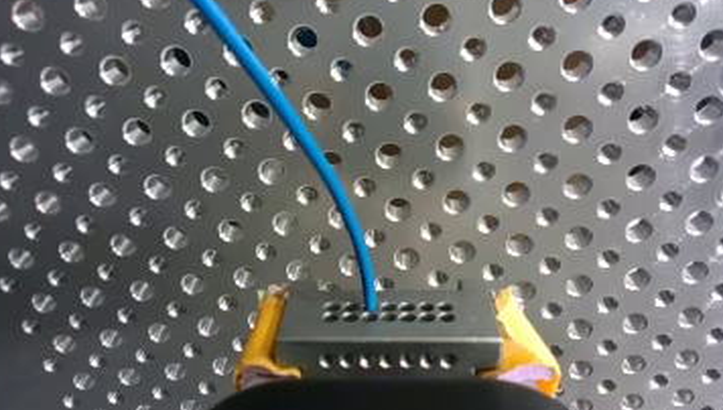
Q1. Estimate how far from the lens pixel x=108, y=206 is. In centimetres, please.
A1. I'd say 21.6 cm.

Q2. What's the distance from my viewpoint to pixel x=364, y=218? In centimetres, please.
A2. It's about 21.2 cm away.

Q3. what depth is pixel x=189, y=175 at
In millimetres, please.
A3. I'd estimate 209 mm.

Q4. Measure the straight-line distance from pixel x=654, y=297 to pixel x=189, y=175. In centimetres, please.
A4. About 17.1 cm, straight-line.

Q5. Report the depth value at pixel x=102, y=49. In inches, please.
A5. It's 7.6 in away.

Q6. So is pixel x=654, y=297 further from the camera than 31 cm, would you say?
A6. No

